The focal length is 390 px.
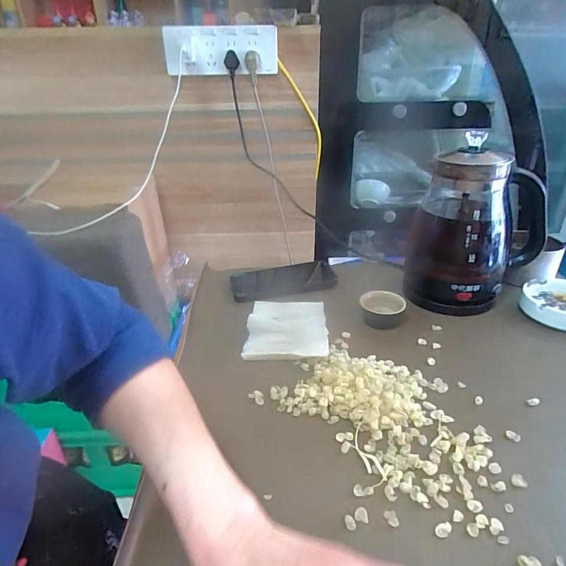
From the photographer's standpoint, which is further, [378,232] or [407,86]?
[378,232]

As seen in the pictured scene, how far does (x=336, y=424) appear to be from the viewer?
0.381 metres

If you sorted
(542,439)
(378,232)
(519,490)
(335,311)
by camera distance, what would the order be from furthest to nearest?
(378,232) → (335,311) → (542,439) → (519,490)

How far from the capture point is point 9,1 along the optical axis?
1.696 meters

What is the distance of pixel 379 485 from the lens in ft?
1.062

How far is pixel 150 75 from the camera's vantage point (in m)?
0.839

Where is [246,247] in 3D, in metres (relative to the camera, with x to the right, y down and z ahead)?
(-0.100, -0.096, 1.080)

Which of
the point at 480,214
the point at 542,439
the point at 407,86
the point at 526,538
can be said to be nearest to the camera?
the point at 526,538

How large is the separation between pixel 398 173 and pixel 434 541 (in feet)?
4.689

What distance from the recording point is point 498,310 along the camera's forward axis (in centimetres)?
55.1

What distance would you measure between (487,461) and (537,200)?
36.7cm

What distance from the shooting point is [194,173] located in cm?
94.3

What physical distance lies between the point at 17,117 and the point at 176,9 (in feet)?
3.698

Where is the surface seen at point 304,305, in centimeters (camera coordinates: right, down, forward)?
(3.1, 3.2, 57.3)

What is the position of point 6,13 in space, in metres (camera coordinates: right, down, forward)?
(-1.215, -1.184, 1.729)

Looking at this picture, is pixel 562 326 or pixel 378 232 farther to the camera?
pixel 378 232

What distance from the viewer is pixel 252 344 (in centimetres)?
47.9

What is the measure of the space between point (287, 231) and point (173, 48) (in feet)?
1.584

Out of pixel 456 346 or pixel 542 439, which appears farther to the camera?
pixel 456 346

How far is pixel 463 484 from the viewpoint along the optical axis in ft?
1.059

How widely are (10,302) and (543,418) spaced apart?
456 millimetres

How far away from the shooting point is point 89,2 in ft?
5.395

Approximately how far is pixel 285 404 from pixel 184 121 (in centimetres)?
72.6
